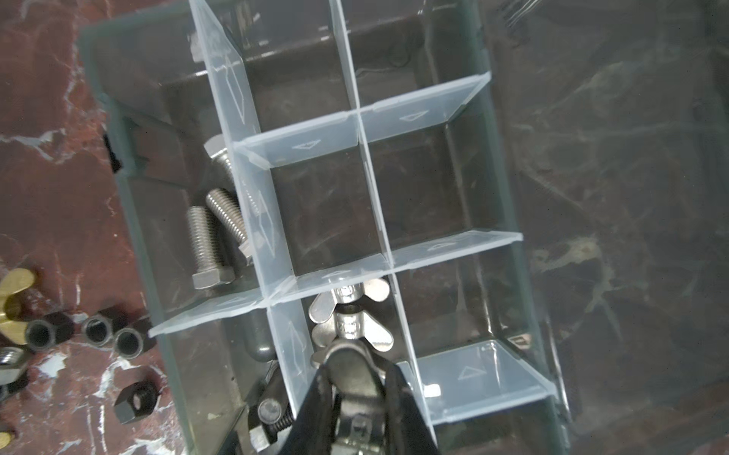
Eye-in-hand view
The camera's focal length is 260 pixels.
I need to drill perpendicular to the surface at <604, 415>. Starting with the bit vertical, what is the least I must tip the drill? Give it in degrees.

~0°.

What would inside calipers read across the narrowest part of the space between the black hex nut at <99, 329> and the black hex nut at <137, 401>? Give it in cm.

~3.1cm.

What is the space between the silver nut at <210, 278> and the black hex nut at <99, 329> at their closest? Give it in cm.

~7.6cm.

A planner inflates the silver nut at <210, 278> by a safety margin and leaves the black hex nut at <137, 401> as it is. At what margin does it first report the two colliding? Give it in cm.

~8.7cm.

